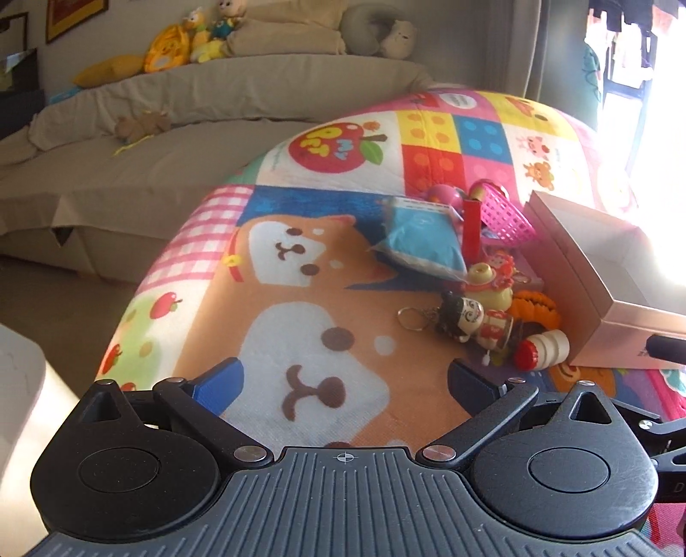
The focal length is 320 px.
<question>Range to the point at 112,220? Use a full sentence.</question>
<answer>Relative to the camera, the point at 112,220 sits at a depth of 74.3 centimeters.</answer>
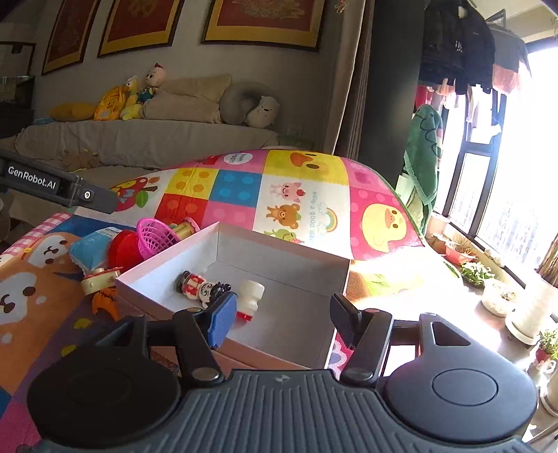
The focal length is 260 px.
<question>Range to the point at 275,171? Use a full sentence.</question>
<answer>Relative to the camera, the point at 275,171 sits at a depth of 58.5 centimeters.</answer>
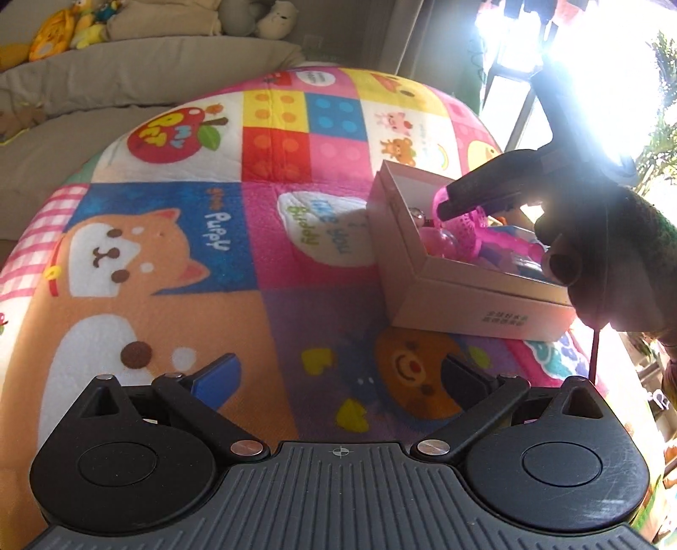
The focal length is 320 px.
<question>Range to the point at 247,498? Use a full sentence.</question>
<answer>Relative to the camera, the point at 247,498 sits at a depth of 4.5 centimeters.</answer>
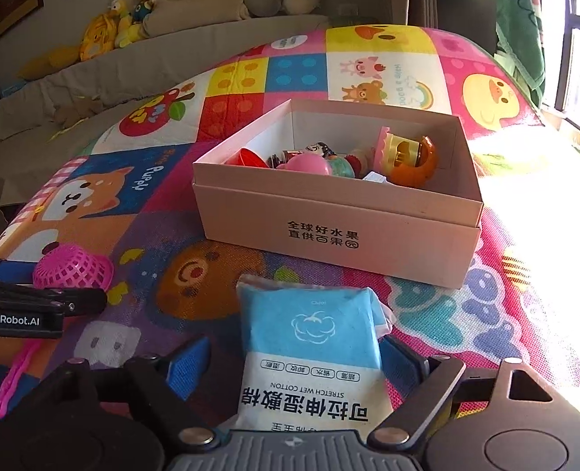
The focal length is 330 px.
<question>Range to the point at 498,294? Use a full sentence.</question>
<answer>Relative to the camera, the point at 498,294 sits at a depth of 19.7 centimeters.</answer>
